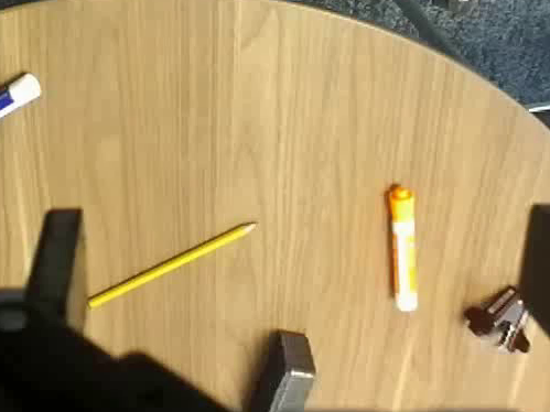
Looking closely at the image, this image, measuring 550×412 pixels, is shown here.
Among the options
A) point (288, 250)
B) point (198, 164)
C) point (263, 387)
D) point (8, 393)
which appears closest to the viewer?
point (8, 393)

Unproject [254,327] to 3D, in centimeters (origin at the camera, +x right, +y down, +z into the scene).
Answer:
(-2.1, 11.0, 74.6)

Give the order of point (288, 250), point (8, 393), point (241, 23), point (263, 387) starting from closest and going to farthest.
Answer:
point (8, 393) → point (241, 23) → point (288, 250) → point (263, 387)

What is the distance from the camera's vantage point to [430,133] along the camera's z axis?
653 millimetres

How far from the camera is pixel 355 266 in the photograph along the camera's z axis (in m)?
0.72

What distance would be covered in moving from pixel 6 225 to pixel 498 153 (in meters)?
0.41

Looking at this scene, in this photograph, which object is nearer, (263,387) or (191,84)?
(191,84)

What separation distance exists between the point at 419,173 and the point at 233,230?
0.520ft

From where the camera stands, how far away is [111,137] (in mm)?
628

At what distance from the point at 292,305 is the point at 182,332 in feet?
0.34

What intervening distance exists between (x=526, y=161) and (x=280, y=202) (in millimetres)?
196

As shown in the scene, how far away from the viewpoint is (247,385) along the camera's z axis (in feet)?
2.57

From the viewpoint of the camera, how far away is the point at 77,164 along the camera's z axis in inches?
25.15

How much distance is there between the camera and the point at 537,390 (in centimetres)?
81.1

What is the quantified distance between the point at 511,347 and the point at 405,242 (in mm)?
145

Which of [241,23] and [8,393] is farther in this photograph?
[241,23]

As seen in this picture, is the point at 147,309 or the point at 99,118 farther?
the point at 147,309

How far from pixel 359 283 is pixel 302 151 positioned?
144mm

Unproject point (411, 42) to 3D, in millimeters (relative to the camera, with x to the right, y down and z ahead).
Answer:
(100, -122, 613)

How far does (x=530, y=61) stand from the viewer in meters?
1.56

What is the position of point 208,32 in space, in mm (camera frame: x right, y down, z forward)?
(-49, -129, 592)

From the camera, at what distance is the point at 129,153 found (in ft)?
2.09

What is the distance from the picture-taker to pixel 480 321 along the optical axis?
0.75 meters
